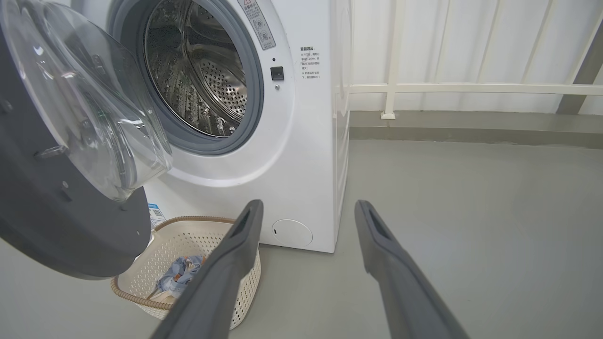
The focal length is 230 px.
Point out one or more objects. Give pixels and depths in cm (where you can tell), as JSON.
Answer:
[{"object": "basket", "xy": [188, 235], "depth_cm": 60.8}, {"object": "white railing", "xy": [471, 88], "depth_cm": 100.1}, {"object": "clothes", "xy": [181, 275]}]

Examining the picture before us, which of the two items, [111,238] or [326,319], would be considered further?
[326,319]

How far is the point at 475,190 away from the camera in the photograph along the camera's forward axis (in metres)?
0.758

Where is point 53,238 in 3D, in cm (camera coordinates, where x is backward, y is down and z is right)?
(-18.4, 5.6, -20.2)

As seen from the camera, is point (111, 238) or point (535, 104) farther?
point (535, 104)

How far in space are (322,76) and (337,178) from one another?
0.228 metres

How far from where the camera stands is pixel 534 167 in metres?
0.828

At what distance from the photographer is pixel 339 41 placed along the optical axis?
0.390 meters

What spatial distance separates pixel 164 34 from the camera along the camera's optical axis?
0.558 metres

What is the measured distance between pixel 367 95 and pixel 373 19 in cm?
33.1

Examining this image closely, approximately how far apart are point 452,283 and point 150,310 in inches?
24.69

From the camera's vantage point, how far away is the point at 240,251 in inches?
2.91

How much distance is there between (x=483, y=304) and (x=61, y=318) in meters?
0.947

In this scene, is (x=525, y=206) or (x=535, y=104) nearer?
(x=525, y=206)

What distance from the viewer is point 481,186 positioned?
2.529ft

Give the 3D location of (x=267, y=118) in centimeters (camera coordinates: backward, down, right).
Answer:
(-43.8, -9.5, -5.9)

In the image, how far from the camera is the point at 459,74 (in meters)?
1.000

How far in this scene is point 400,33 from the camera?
3.132ft
